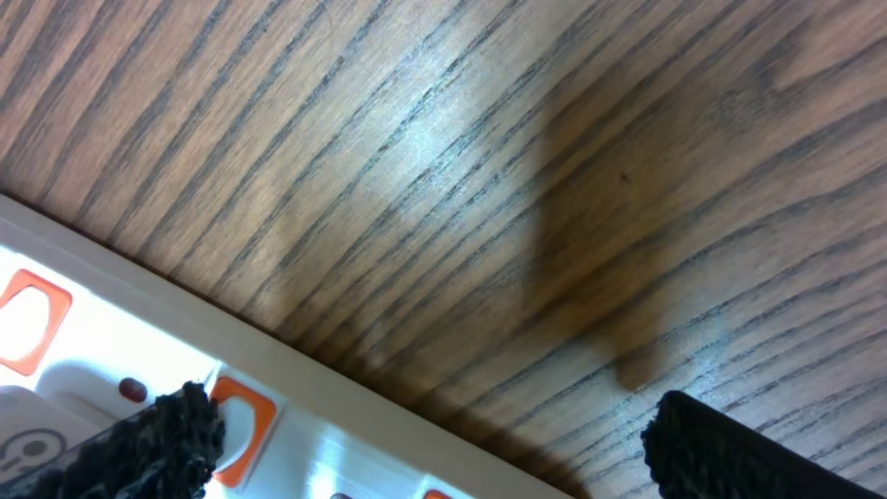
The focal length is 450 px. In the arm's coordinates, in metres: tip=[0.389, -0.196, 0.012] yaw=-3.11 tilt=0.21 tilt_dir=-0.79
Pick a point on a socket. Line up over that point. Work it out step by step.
Socket: pixel (83, 345)
Where the gripper would land: (450, 366)
Error right in the image ≈ -0.081 m
Error up in the image ≈ 0.010 m
Image right, in the arm's axes = (cos(yaw), sin(yaw)) = (cos(-3.11), sin(-3.11)) = (-1.000, -0.032)
Image up, in the arm's axes = (-sin(yaw), cos(yaw)) = (0.032, -1.000)
Move = error right * image right + error up * image up = -0.081 * (-1.000, -0.032) + 0.010 * (0.032, -1.000) = (0.081, -0.007) m
Target = tip + move = (0.389, -0.196) + (0.081, -0.007) = (0.470, -0.203) m
Length of the move = sqrt(0.081^2 + (-0.007)^2) = 0.081 m
Lined up before the move (within 0.02 m)? 0.081 >= 0.02, so no
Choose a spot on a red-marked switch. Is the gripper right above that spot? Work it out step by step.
Red-marked switch: pixel (239, 408)
Where the gripper would land: (450, 366)
Error right in the image ≈ -0.044 m
Error up in the image ≈ -0.003 m
Image right, in the arm's axes = (cos(yaw), sin(yaw)) = (cos(-3.11), sin(-3.11)) = (-1.000, -0.032)
Image up, in the arm's axes = (-sin(yaw), cos(yaw)) = (0.032, -1.000)
Move = error right * image right + error up * image up = -0.044 * (-1.000, -0.032) + (-0.003) * (0.032, -1.000) = (0.044, 0.004) m
Target = tip + move = (0.389, -0.196) + (0.044, 0.004) = (0.433, -0.192) m
Length of the move = sqrt(0.044^2 + 0.004^2) = 0.044 m
Lined up (within 0.02 m)? 0.044 >= 0.02, so no
